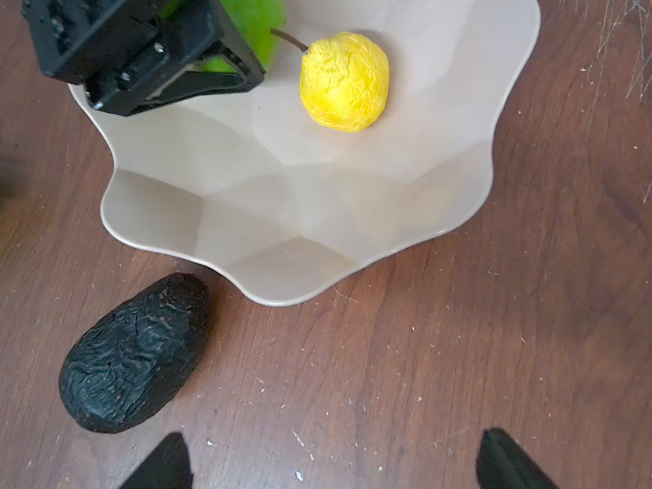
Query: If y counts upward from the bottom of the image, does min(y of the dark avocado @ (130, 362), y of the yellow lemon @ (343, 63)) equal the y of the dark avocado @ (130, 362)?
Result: yes
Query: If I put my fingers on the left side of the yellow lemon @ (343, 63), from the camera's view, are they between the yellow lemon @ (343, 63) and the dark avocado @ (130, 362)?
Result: yes
